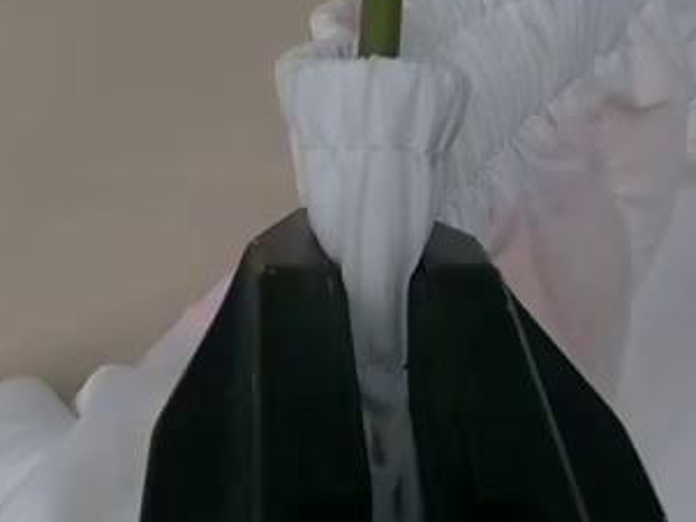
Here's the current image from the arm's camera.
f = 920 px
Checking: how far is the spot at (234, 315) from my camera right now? 0.073 m
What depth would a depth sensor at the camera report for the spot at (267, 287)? 0.073 m
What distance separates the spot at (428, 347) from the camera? 0.070 m
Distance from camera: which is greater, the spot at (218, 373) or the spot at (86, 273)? the spot at (86, 273)
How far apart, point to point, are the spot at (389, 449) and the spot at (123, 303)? 0.171 m
